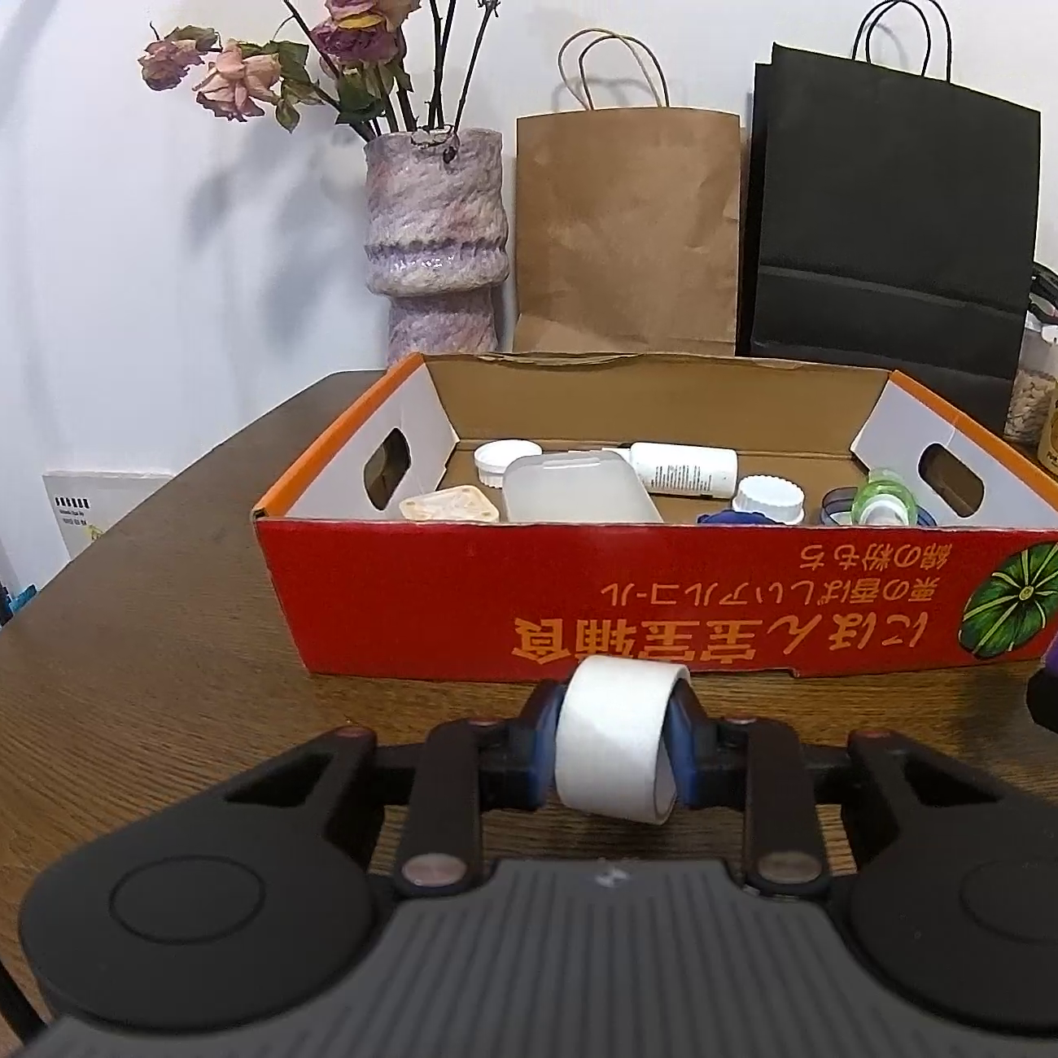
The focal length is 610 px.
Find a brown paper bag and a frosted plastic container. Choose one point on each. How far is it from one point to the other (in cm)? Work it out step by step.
Brown paper bag: pixel (625, 196), depth: about 47.3 cm
Frosted plastic container: pixel (557, 487), depth: about 27.0 cm
Offset in the image plane: about 28.2 cm
Depth offset = 47.3 - 27.0 = 20.3 cm
Total distance = sqrt(offset in the image plane^2 + depth offset^2) = sqrt(28.2^2 + 20.3^2) = 34.7 cm
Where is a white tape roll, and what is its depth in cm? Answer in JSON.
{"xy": [611, 758], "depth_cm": 11.7}
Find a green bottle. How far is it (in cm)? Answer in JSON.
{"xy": [883, 501], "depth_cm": 24.6}
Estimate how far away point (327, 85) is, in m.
0.397
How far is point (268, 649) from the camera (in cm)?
22.7
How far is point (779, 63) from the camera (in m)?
0.364
